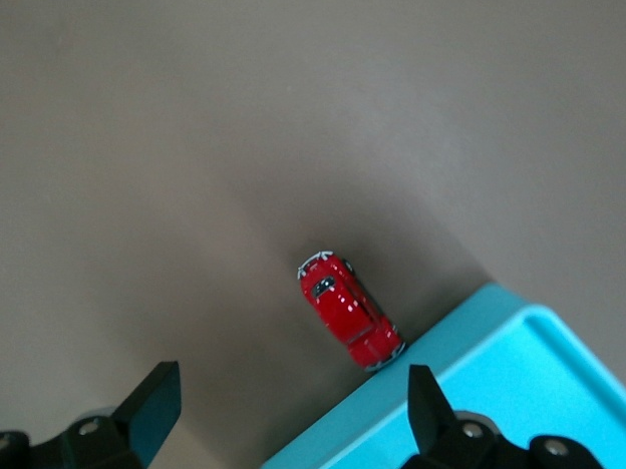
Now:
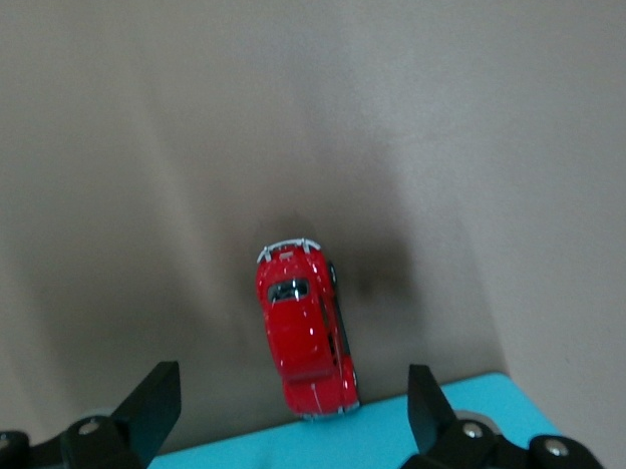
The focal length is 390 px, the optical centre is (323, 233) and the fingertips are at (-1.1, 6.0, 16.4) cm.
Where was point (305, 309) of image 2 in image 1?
[340, 295]
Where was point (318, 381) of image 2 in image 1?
[368, 337]
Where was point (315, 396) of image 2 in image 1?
[370, 348]
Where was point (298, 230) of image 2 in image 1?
[315, 248]
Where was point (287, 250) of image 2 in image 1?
[313, 263]
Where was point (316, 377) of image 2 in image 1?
[365, 334]
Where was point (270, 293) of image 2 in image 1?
[313, 294]
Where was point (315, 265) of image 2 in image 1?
[334, 264]
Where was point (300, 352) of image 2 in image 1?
[346, 322]
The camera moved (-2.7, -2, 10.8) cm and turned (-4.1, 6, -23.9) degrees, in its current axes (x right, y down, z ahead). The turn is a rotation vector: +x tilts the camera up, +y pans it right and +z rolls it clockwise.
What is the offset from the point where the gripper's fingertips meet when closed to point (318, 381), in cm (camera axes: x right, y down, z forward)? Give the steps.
Match in image 1: (368, 337)
Lens distortion: small
Corrected for the turn = (368, 337) rotated by (4.1, -6, 23.9) degrees = (288, 309)
Parallax in y = 309 - 381 = -72 px
Pixels from centre = 309 - 233 = 76 px
Depth = (focal length × move down - pixels from centre × move ahead) / parallax = (390 × (-2) - 76 × 10.8) / (-72) = (-780 - 820.8) / (-72) = -1600.8 / (-72) = 22.2 cm
Right of the camera = (x - centre x) × depth / focal length = (318 - 323) × 22.2 / 390 = -0.3 cm
Down from the camera = (y - centre y) × depth / focal length = (381 - 233) × 22.2 / 390 = 8.4 cm
From the fingertips = (right, down, depth) - fingertips = (-0.3, 8.4, 22.2) - (-1.1, 6.0, 16.4) = (0.8, 2.4, 5.8) cm
Would the fingertips close on that exact spot? no
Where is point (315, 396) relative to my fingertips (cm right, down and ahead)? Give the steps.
Match in image 1: (370, 348)
Lens distortion: small
Corrected for the turn = (370, 348) rotated by (4.1, -6, 23.9) degrees = (286, 320)
Parallax in y = 320 - 396 = -76 px
Pixels from centre = 320 - 233 = 87 px
Depth = (focal length × move down - pixels from centre × move ahead) / parallax = (390 × (-2) - 87 × 10.8) / (-76) = (-780 - 939.6) / (-76) = -1719.6 / (-76) = 22.6 cm
Right of the camera = (x - centre x) × depth / focal length = (315 - 323) × 22.6 / 390 = -0.5 cm
Down from the camera = (y - centre y) × depth / focal length = (396 - 233) × 22.6 / 390 = 9.4 cm
From the fingertips = (right, down, depth) - fingertips = (-0.5, 9.4, 22.6) - (-1.1, 6.0, 16.4) = (0.6, 3.4, 6.2) cm
Would the fingertips close on that exact spot? no
